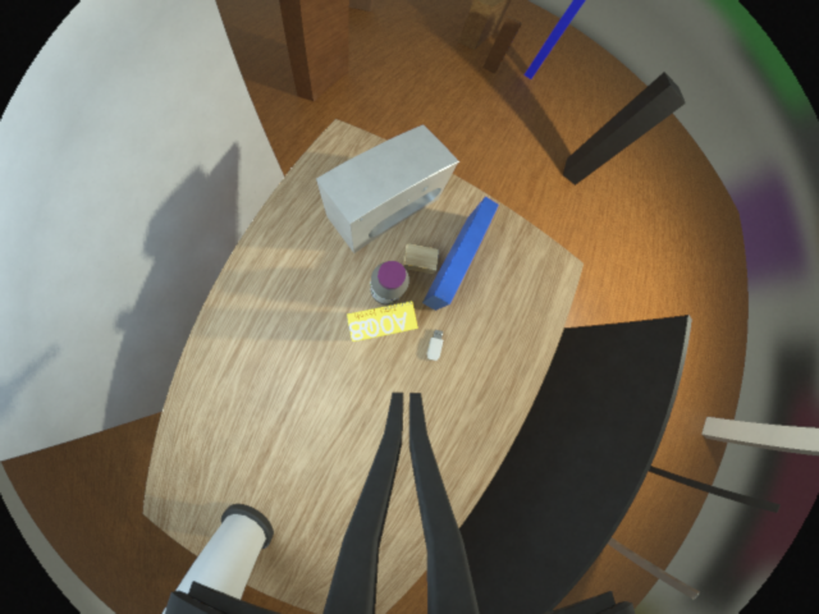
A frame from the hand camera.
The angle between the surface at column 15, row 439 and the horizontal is 90°.
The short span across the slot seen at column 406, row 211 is 4.4 cm.
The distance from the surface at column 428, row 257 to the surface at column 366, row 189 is 12.9 cm.
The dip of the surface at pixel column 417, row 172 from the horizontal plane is 0°.
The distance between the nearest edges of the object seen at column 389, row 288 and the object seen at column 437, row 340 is 6.5 cm.
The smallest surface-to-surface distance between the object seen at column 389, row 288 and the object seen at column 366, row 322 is 1.4 cm.
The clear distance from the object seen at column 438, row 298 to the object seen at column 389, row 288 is 3.1 cm.
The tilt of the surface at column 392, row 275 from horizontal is 0°.
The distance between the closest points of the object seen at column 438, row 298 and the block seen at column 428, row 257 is 0.6 cm.
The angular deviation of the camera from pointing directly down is 11°.
